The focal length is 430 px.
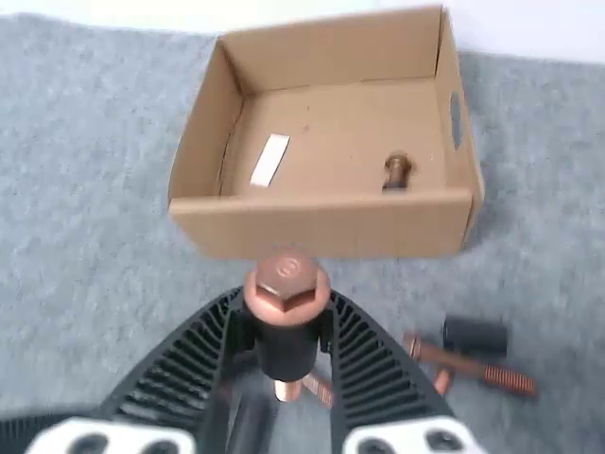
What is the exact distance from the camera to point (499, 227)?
0.983 ft

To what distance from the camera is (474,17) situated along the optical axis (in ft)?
1.25

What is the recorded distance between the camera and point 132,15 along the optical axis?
0.52 meters

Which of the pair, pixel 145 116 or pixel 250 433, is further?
pixel 145 116

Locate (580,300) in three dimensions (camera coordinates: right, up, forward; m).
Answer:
(0.166, -0.045, 0.264)

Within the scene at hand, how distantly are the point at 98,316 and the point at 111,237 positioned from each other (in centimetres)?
6.9

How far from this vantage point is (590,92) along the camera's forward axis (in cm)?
35.4

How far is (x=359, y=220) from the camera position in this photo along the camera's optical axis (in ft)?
0.85

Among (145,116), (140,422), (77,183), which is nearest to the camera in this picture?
(140,422)

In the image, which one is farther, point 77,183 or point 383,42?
point 77,183

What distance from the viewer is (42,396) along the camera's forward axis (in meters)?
0.29

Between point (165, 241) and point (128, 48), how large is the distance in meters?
0.30

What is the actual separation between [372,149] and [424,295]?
0.13 m

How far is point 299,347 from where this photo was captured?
0.12 metres

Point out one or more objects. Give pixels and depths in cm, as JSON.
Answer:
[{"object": "box", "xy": [321, 228], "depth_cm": 26.8}, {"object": "copper bolt", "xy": [287, 280], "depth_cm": 11.1}, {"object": "black sleeve", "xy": [284, 343], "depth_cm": 11.6}]

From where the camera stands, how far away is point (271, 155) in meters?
0.37

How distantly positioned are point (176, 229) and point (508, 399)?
0.860 ft

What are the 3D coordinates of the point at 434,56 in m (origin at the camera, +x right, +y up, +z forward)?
(0.105, 0.147, 0.368)
